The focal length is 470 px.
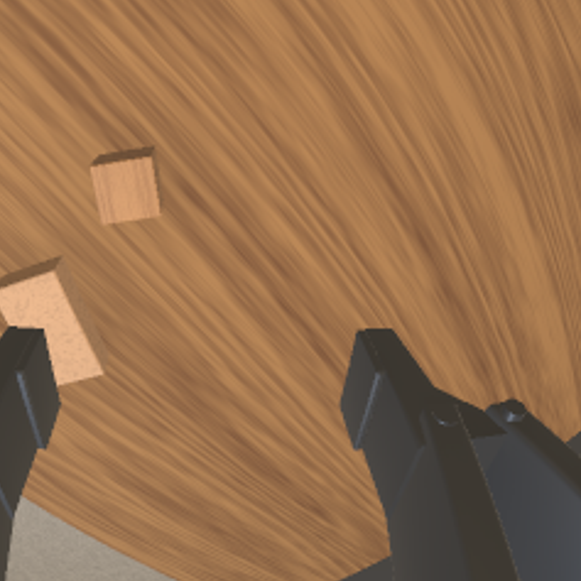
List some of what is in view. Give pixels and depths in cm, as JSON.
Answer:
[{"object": "block", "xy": [128, 185], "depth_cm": 19.6}, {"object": "box", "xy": [57, 312], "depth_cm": 22.4}]

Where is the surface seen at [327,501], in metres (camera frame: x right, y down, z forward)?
(0.037, 0.182, 0.378)

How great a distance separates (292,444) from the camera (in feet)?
1.096

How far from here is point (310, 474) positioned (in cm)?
35.5

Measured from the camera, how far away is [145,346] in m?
0.270

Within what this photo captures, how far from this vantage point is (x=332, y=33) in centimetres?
21.0

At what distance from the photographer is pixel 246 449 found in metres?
0.327

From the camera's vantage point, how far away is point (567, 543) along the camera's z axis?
0.205 ft

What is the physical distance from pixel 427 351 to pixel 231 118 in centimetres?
20.3

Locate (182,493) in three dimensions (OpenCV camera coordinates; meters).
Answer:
(-0.082, 0.163, 0.340)

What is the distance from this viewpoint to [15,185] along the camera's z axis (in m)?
0.209

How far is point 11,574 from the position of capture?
1764 mm
